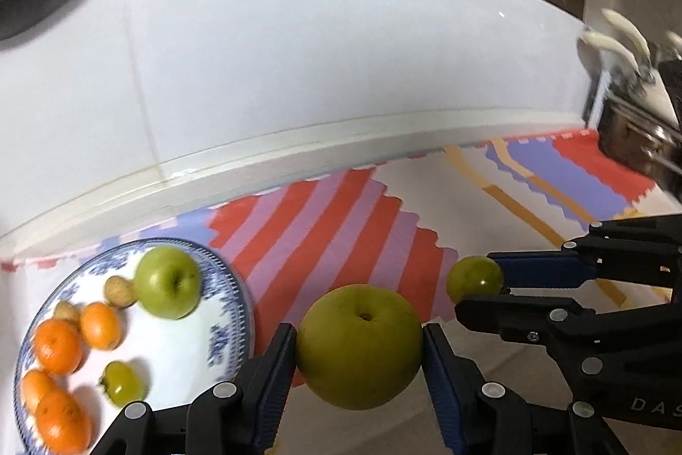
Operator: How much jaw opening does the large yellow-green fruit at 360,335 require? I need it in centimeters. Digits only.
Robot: 4.5
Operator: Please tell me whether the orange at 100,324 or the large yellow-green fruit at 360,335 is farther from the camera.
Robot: orange
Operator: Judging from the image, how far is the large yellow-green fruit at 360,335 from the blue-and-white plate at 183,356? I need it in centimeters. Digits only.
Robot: 13.6
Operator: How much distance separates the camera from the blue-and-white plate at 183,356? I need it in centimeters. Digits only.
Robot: 17.0
